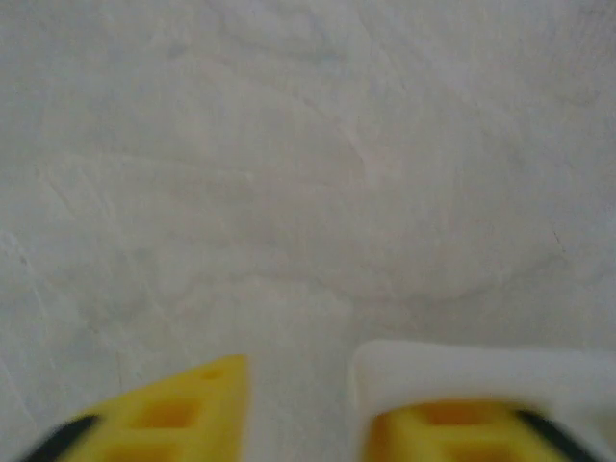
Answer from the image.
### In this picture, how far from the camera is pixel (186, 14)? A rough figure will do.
I'd say 6 in.

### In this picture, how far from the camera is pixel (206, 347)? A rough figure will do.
I'd say 6 in.

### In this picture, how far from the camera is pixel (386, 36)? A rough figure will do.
I'd say 8 in.

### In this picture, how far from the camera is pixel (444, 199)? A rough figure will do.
I'd say 8 in.

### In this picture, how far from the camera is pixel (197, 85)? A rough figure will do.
I'd say 6 in.

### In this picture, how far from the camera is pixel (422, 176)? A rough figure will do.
I'd say 8 in.

